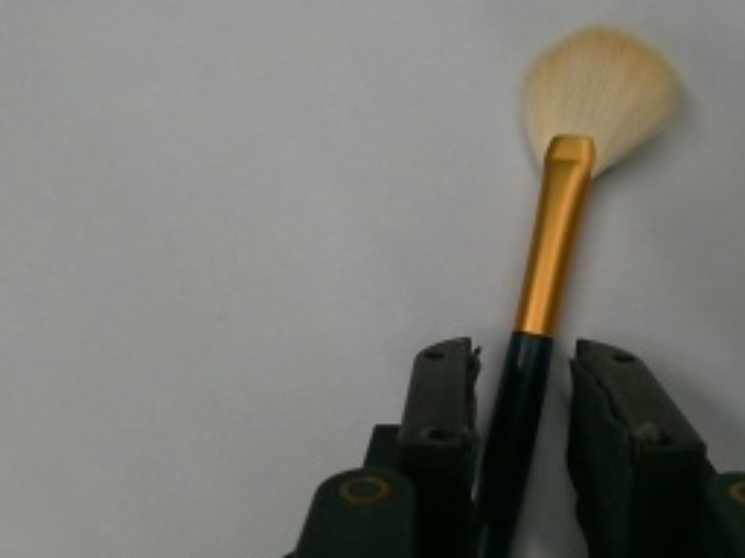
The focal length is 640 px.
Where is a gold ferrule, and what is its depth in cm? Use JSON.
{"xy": [574, 152], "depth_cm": 10.8}
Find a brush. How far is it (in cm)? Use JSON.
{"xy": [603, 91], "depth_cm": 10.8}
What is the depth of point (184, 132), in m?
0.126
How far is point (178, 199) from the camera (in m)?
0.125
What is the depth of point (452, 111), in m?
0.118
